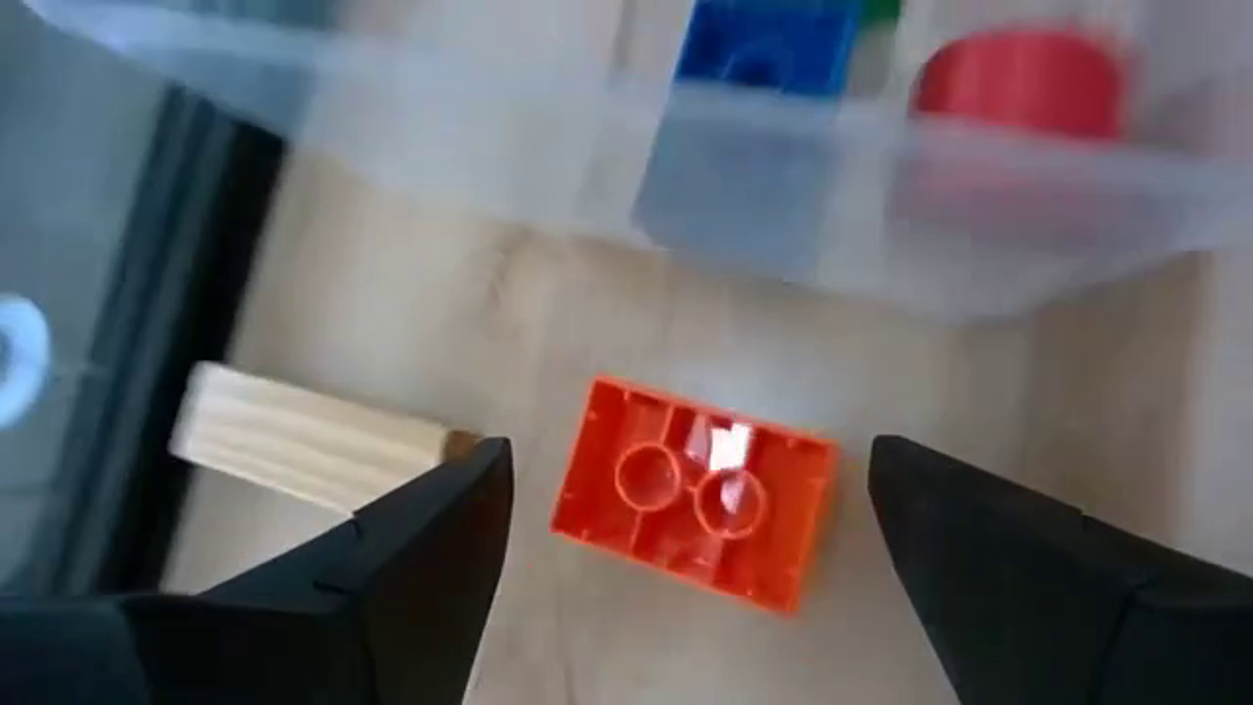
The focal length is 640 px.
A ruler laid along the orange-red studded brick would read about 1.9 inches.
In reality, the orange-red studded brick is 1.3 inches wide.
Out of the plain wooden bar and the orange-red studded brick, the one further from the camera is the plain wooden bar.
